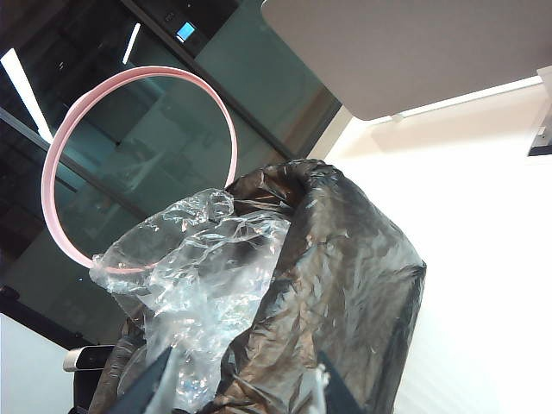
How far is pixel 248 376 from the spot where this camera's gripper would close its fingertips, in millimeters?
80

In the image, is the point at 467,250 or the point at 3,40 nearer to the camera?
the point at 467,250

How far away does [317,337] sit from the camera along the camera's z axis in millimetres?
177

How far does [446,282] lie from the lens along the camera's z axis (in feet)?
1.50

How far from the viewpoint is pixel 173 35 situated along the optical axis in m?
2.95

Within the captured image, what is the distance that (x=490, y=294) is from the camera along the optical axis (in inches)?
15.96

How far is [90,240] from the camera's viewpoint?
2672 mm

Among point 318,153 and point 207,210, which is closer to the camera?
point 207,210

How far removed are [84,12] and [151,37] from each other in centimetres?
51.6

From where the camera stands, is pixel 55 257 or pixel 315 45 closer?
pixel 315 45

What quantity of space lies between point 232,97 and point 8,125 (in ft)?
4.94

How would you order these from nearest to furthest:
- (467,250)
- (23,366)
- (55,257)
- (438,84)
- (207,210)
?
(207,210) < (467,250) < (438,84) < (23,366) < (55,257)

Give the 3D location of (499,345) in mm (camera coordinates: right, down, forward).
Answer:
(203, 130, 366)

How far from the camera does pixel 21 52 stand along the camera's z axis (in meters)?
2.79

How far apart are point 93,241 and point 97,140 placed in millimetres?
706

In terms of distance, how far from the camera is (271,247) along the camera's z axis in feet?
0.97

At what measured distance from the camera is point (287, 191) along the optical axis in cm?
31.6

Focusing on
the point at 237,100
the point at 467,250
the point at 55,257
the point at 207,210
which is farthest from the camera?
the point at 237,100

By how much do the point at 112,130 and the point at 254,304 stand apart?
280.3 centimetres

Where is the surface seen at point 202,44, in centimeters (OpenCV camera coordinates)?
(-60.7, -124.5, 304.0)

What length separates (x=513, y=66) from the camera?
0.57m

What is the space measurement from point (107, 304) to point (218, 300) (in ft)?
8.79

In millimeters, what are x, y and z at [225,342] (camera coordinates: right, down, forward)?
(-41, 102, 291)

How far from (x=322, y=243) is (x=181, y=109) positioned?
9.555ft

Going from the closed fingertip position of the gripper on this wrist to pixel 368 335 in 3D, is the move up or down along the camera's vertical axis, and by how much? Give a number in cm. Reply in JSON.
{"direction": "down", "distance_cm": 2.9}

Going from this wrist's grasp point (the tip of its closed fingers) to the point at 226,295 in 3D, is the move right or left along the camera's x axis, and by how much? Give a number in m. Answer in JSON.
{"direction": "left", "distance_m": 0.034}

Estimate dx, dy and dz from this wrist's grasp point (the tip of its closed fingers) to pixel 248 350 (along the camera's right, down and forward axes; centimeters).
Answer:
(-0.5, 2.7, 7.8)
